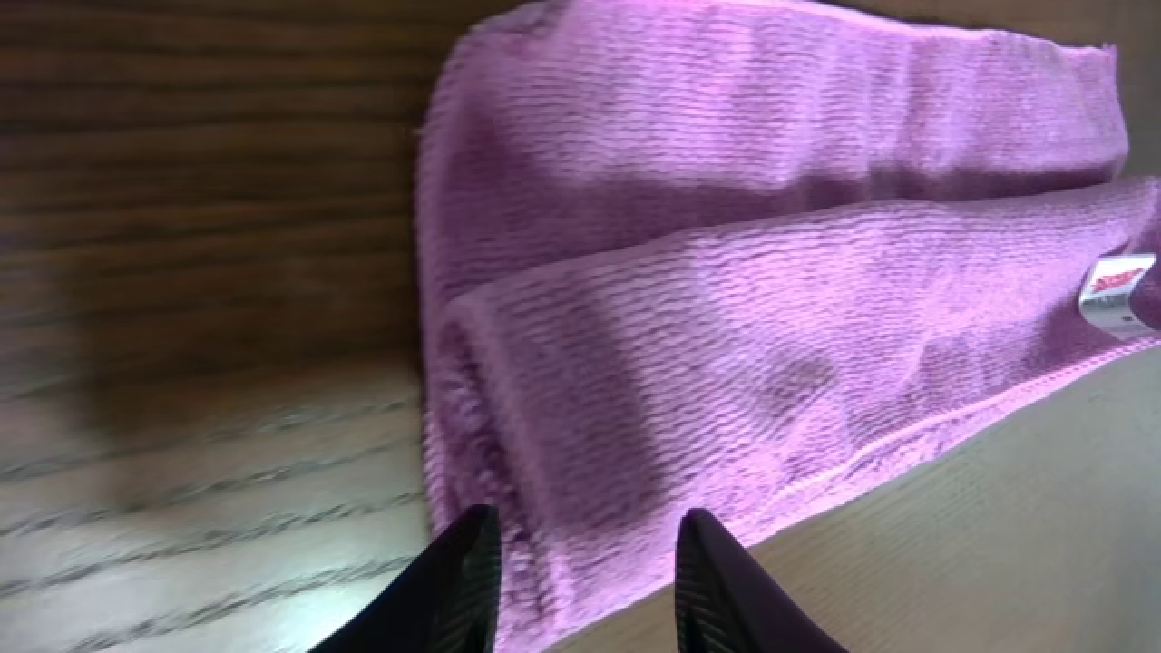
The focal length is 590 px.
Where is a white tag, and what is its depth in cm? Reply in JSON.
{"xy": [1118, 272], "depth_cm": 21.5}
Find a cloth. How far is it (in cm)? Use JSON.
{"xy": [719, 347], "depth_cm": 12.8}
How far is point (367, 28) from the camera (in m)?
0.10
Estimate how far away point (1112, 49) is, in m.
0.23
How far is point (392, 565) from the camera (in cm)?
12.4
